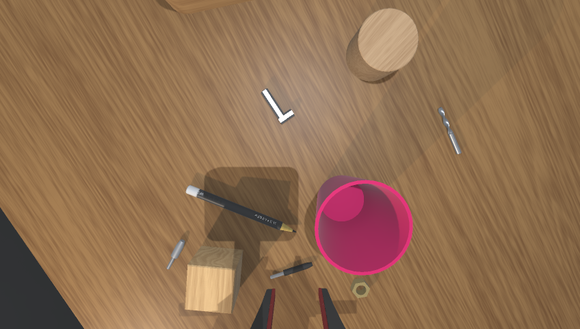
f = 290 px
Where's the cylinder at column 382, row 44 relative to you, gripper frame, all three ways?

81 mm to the right, 173 mm up, 124 mm forward

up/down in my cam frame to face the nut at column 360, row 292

down

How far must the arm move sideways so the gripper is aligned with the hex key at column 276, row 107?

21 mm to the left

